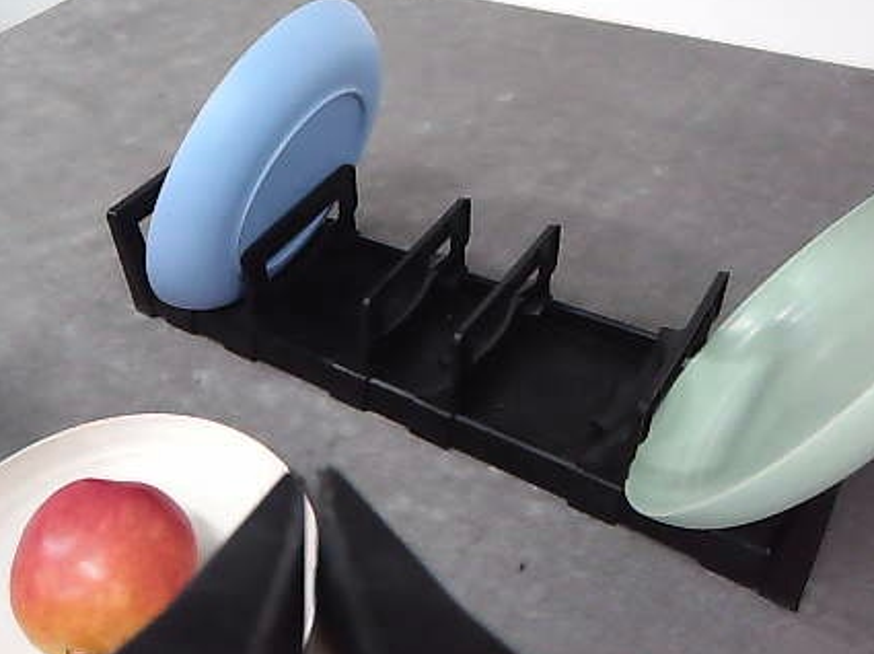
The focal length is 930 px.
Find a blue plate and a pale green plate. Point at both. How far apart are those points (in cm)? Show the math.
Blue plate: pixel (286, 118), depth ≈ 46.7 cm
Pale green plate: pixel (827, 365), depth ≈ 43.7 cm
Offset in the image plane ≈ 28.1 cm
Depth offset = 46.7 − 43.7 = 3.0 cm
Straight-line distance = √(offset in the image plane² + depth offset²) = √(28.1² + 3.0²) = 28.3 cm
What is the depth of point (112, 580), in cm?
36.7
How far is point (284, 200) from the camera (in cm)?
52.0
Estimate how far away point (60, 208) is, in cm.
71.5
